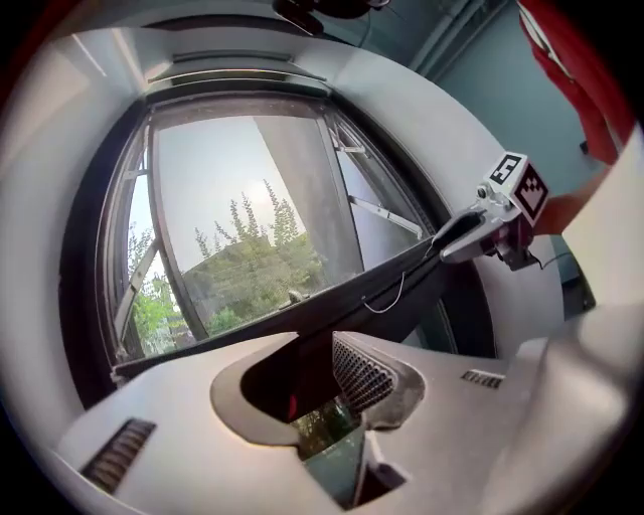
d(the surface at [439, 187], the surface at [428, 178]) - 4.2 cm
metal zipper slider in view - no
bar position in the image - [301, 320]
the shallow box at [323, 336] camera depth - not in this picture
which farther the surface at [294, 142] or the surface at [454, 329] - the surface at [294, 142]
